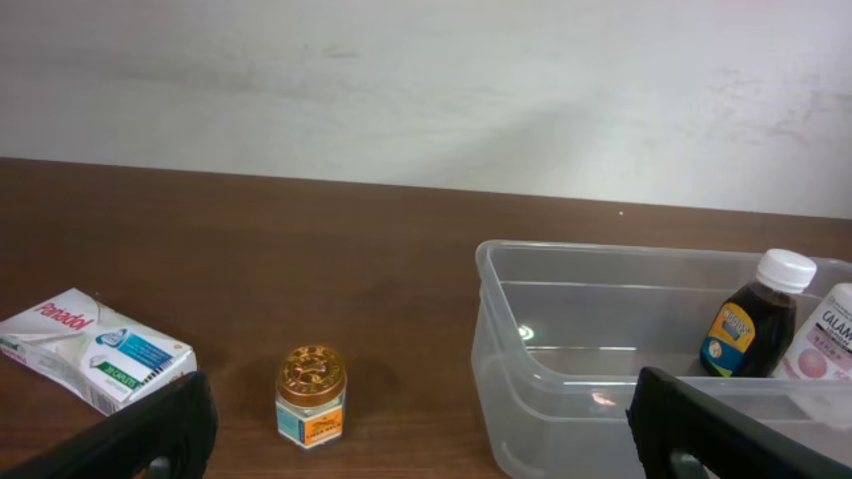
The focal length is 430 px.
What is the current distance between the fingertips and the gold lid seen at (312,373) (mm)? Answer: The gold lid seen at (312,373) sits 169 mm from the gripper's fingertips.
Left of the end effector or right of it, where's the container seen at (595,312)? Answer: Relative to the gripper, the container seen at (595,312) is on the right.
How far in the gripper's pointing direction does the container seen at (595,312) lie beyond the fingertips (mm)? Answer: The approach-axis offset between the TCP and the container seen at (595,312) is 217 mm.
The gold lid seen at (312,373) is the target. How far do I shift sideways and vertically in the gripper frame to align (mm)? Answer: The sideways and vertical offset from the gripper's axis to the gold lid seen at (312,373) is 65 mm left and 104 mm down.
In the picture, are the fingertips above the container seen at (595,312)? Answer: No.
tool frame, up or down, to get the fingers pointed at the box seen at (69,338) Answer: In the gripper's frame, pointing straight at the box seen at (69,338) requires the gripper to move down.
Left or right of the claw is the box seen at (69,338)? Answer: The lateral correction needed for the box seen at (69,338) is to the left.
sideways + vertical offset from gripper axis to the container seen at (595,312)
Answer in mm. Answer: To center the container seen at (595,312) on the tool axis, the gripper moves 135 mm right and 133 mm down.
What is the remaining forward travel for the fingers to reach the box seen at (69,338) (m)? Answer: Only counting the approach direction, the box seen at (69,338) is forward of the fingertip plane by 0.141 m.
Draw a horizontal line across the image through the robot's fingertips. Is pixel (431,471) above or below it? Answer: Pixel (431,471) appears below the robot's fingertips in the image.
